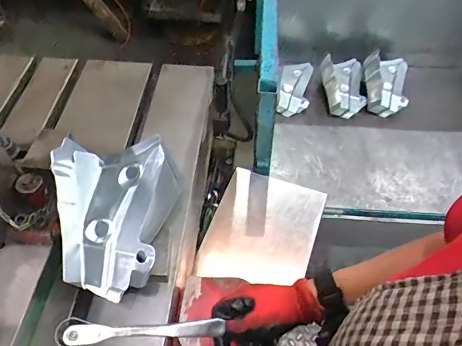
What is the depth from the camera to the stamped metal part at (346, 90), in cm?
142.5
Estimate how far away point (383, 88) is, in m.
1.361
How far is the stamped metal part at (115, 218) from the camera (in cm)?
61.3
